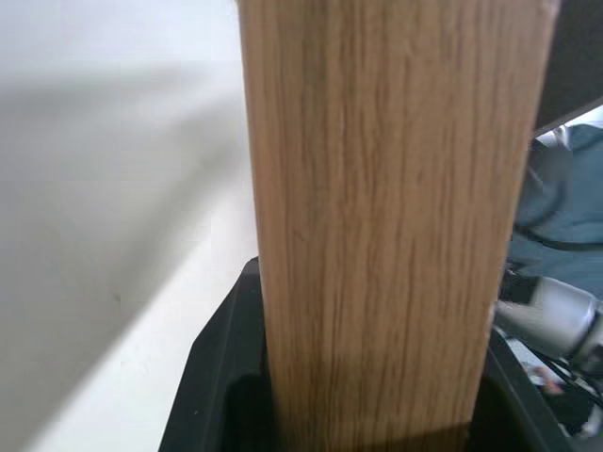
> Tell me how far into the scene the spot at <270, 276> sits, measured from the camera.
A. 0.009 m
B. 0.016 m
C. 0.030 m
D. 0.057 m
D
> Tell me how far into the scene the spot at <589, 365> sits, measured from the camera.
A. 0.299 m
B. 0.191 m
A
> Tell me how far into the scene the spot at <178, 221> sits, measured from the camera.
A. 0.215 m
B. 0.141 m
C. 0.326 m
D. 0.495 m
A
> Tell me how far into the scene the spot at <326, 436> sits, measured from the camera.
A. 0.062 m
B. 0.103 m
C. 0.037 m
A
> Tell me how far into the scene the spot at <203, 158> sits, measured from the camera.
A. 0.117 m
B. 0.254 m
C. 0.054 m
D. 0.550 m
B
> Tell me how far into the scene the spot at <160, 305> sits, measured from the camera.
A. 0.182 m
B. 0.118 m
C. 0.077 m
A
